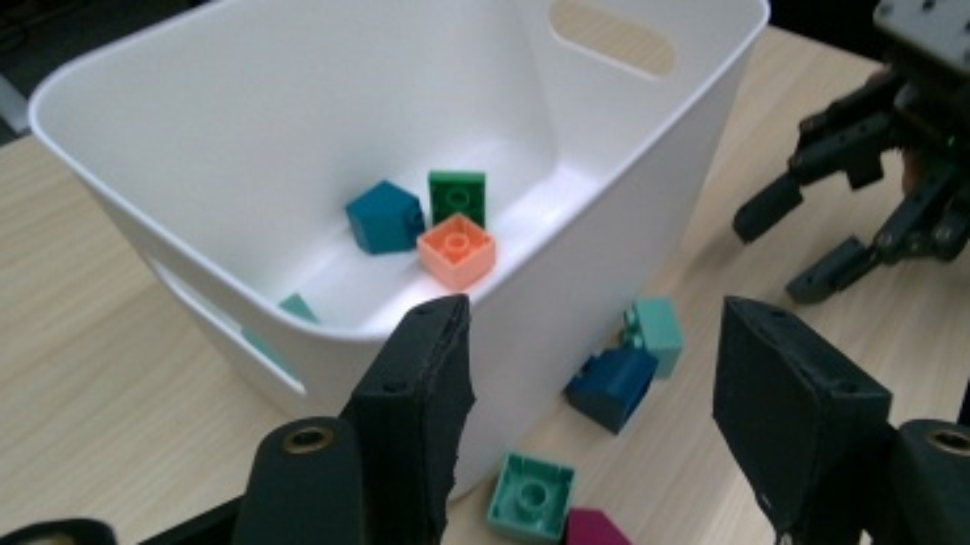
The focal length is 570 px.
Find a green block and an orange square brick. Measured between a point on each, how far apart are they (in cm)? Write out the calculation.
Green block: at (457, 189), depth ~ 32.0 cm
Orange square brick: at (457, 247), depth ~ 32.6 cm
Difference across the image ~ 3.2 cm
Depth difference = 32.6 - 32.0 = 0.6 cm
Total distance = sqrt(difference across the image**2 + depth difference**2) = sqrt(3.2**2 + 0.6**2) = 3.3 cm
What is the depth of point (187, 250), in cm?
14.7
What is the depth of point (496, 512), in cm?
24.3
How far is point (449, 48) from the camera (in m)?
0.34
